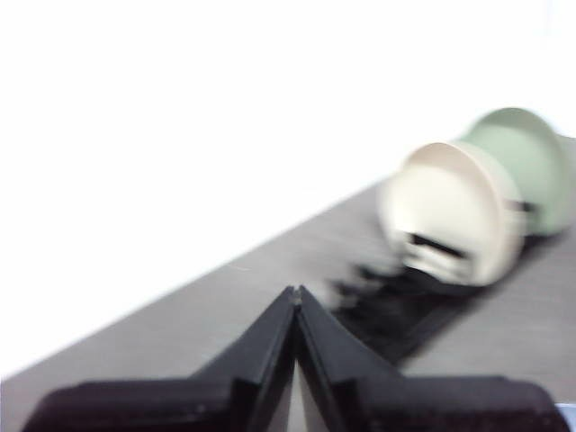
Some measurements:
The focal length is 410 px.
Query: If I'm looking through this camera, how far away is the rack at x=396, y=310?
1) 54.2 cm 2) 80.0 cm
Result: 1
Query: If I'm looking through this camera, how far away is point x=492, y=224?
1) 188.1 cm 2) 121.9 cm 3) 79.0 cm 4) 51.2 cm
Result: 4
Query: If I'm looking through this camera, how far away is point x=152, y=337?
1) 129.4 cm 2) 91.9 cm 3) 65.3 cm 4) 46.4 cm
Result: 3
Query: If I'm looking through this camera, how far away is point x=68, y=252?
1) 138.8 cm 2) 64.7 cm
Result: 2
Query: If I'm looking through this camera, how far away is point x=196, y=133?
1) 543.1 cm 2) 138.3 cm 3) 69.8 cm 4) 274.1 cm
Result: 3
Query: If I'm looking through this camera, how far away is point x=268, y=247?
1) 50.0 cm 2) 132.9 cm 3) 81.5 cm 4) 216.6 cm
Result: 3
